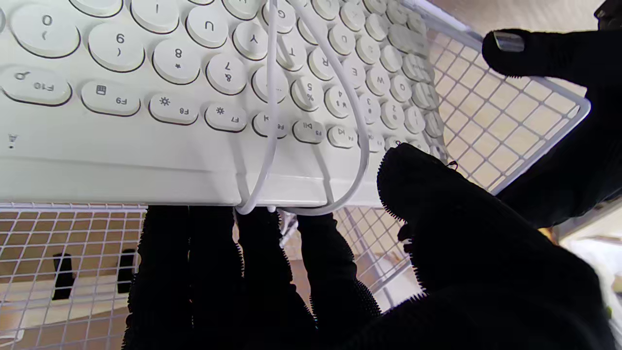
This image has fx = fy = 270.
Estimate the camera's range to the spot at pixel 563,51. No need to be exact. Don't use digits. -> Five inches.
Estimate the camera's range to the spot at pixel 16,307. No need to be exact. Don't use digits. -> Twelve inches.
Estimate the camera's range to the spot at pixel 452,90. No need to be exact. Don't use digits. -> Twelve inches.
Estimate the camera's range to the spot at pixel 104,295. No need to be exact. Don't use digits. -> Fourteen inches.
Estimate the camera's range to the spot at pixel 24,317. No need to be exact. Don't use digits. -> Twelve inches.
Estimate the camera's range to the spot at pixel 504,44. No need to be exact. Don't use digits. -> Five inches.
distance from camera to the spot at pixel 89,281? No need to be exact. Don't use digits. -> Fourteen inches.
